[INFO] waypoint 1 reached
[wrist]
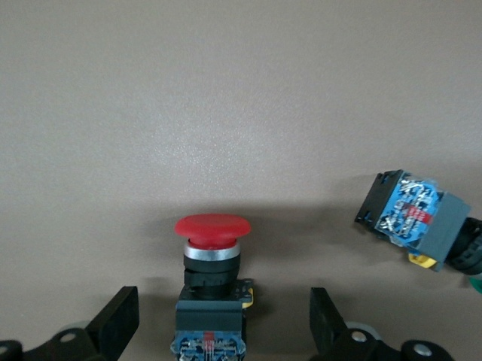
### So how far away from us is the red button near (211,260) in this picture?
Around 143 millimeters

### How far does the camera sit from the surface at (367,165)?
Around 171 millimeters

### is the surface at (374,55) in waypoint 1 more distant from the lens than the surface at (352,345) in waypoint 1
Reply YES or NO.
YES

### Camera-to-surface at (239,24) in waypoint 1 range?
Around 172 millimeters

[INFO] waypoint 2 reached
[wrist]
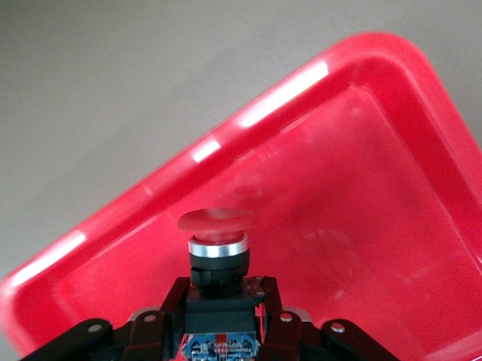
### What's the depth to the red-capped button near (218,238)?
Around 136 millimeters

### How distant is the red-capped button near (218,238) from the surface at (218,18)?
Around 148 millimeters

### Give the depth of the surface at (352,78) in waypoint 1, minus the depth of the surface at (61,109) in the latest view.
-42 millimeters

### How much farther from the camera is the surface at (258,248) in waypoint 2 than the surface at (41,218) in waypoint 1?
40 millimeters

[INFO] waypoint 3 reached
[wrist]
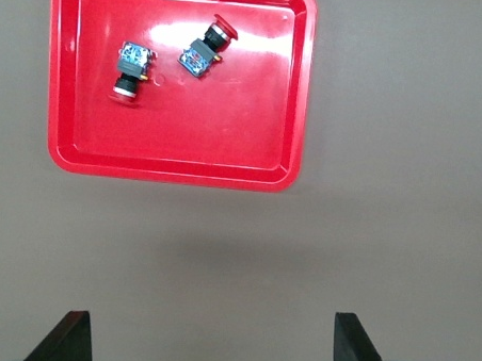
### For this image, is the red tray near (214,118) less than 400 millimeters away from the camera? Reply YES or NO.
NO

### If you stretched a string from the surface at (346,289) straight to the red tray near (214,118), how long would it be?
Around 306 millimeters

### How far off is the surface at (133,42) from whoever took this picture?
Around 539 millimeters

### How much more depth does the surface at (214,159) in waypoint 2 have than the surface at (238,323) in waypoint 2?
Around 56 millimeters

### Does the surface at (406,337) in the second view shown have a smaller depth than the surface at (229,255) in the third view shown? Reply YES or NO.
YES

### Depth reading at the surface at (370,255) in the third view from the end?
Around 171 millimeters

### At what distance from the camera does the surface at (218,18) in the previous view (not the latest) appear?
Around 194 millimeters

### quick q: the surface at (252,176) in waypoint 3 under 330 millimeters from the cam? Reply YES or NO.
NO

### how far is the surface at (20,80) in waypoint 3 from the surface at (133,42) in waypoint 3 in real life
Around 164 millimeters

